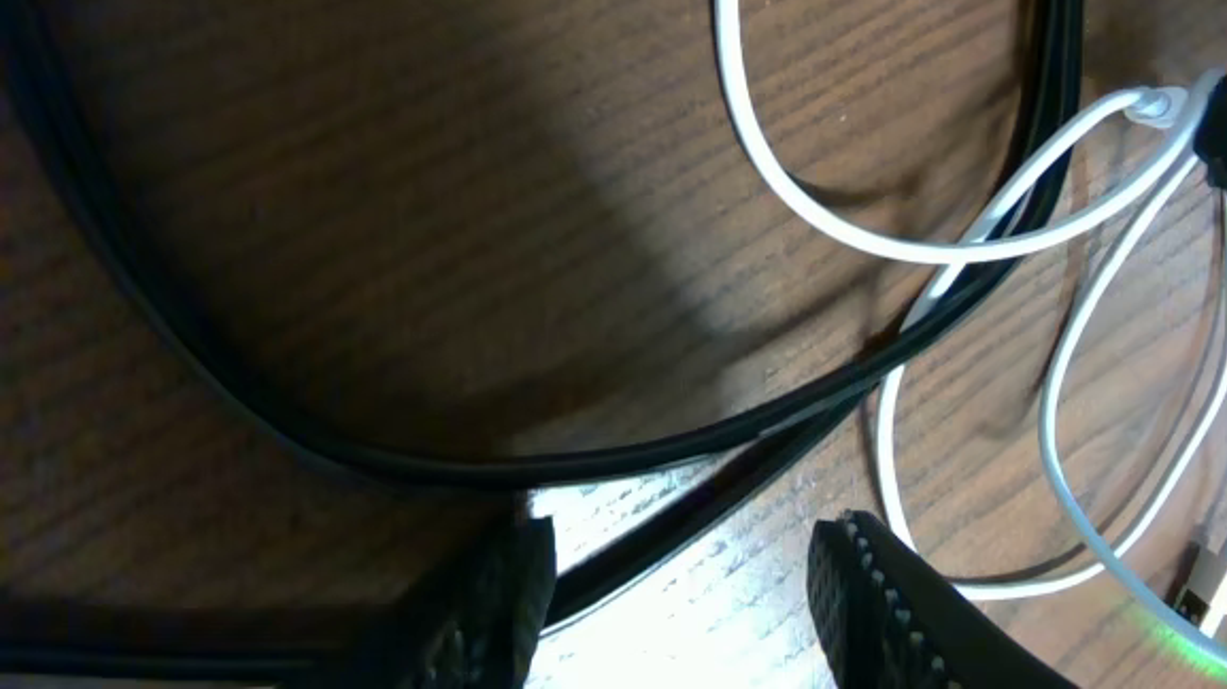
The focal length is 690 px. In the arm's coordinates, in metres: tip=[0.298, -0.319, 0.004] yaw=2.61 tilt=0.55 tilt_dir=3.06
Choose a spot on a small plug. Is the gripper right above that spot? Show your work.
Small plug: at (1206, 596)
Spot straight below the gripper: (639, 510)
Gap right in the image ≈ 0.179 m
Gap up in the image ≈ -0.072 m
Image right, in the arm's axes = (cos(yaw), sin(yaw)) = (cos(2.61), sin(2.61)) = (-0.862, 0.507)
Image up, in the arm's axes = (-sin(yaw), cos(yaw)) = (-0.507, -0.862)
Move = gap right * image right + gap up * image up = 0.179 * (-0.862, 0.507) + (-0.072) * (-0.507, -0.862) = (-0.118, 0.153) m
New position = tip + move = (0.298, -0.319) + (-0.118, 0.153) = (0.180, -0.166) m
Distance to move = sqrt((-0.118)^2 + 0.153^2) = 0.193 m
Lined up (within 0.02 m)? 0.193 >= 0.02, so no
